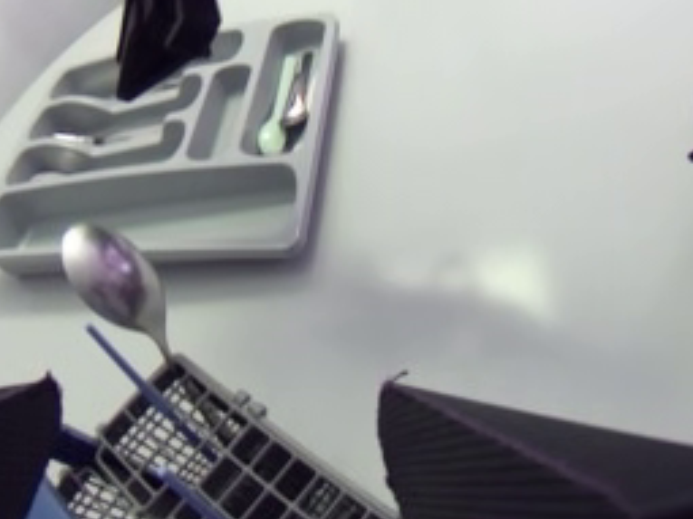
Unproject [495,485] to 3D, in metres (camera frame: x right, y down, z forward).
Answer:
(0.019, 0.027, 0.069)

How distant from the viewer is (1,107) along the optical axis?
85.1cm

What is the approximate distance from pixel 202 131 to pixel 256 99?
59 mm

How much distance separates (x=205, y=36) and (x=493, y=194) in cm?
24.3

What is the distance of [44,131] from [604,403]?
0.626 m

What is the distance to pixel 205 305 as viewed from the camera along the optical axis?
480mm

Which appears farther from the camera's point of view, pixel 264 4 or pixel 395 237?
pixel 264 4

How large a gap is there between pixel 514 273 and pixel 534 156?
10.3 centimetres

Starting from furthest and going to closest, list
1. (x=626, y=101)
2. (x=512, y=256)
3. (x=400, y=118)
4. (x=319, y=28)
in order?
(x=319, y=28) > (x=400, y=118) > (x=626, y=101) > (x=512, y=256)

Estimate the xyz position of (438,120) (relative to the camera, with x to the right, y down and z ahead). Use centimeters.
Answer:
(8.0, -11.6, 51.0)

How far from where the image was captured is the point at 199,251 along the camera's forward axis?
1.517ft

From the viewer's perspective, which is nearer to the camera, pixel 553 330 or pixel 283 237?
pixel 553 330

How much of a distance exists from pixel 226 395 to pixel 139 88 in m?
0.199

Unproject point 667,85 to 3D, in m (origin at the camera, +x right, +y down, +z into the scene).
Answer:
(0.273, -0.139, 0.452)

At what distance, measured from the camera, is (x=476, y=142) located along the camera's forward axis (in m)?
0.485

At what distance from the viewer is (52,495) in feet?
0.560

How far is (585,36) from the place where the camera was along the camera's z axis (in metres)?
0.509

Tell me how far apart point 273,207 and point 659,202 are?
12.15 inches

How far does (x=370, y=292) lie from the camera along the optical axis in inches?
17.36

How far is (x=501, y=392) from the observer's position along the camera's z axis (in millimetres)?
372

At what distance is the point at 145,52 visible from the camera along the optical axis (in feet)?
1.096

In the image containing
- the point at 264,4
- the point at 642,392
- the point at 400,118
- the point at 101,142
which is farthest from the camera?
the point at 264,4

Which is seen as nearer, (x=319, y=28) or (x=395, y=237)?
(x=395, y=237)
